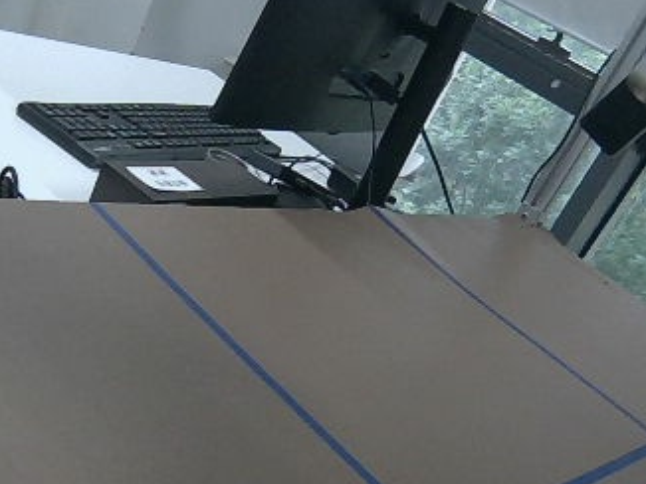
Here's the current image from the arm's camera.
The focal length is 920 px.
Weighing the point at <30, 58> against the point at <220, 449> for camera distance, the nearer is the point at <220, 449>.
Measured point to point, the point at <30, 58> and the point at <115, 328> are 88 centimeters apart.
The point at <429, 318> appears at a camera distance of 87 centimeters.
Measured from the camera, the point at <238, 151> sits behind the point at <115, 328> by 75 centimeters.
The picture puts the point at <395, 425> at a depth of 66 centimeters.
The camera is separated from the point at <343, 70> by 113 centimeters.
